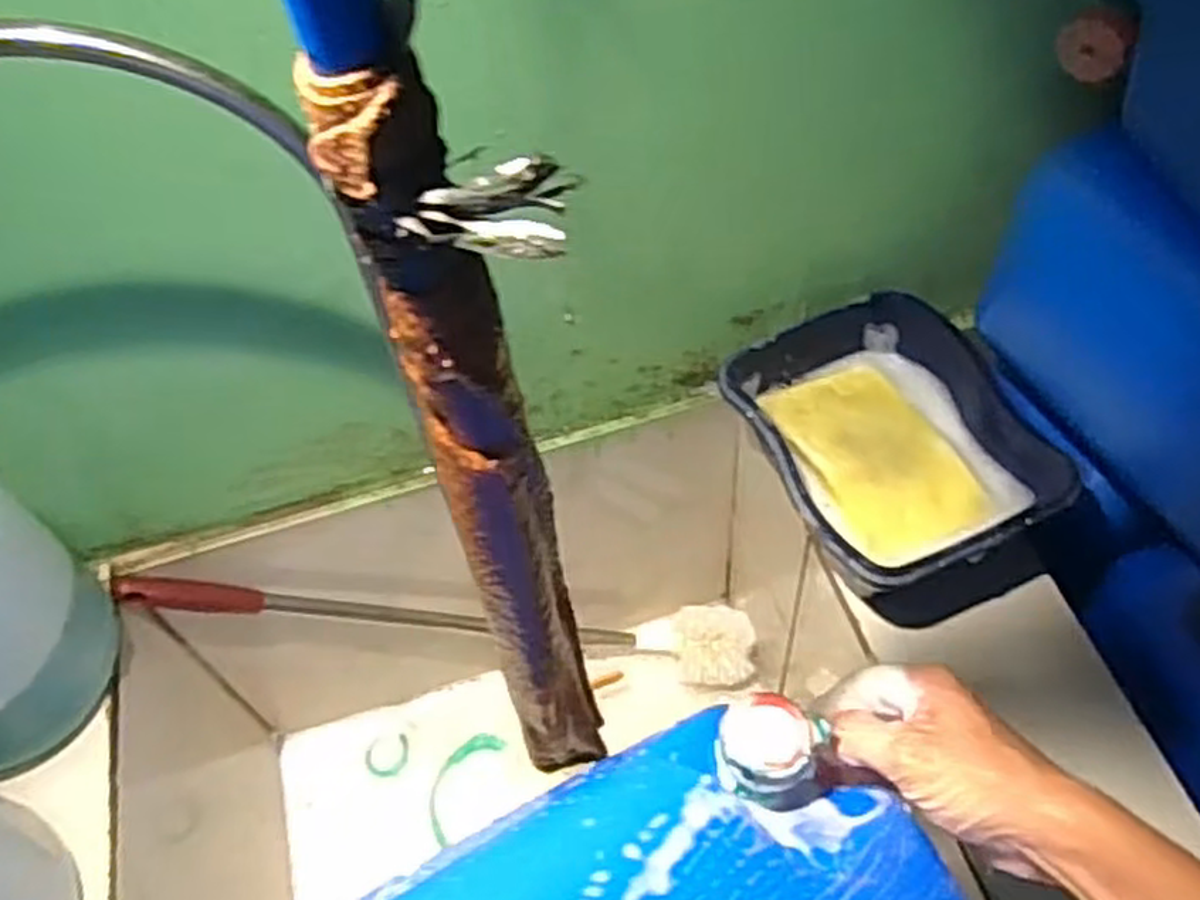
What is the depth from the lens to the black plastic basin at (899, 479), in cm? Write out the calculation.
Opposite edges: (821, 313), (1002, 596)
Actual size across the line of sight: about 22.8 cm
Size in the image = sqrt((1002 - 821)^2 + (596 - 313)^2) = 336 px
Focal length: about 990 px
Distance from the camera = focal length * actual size / size in the image = 990 * 22.8 / 336 = 67.2 cm
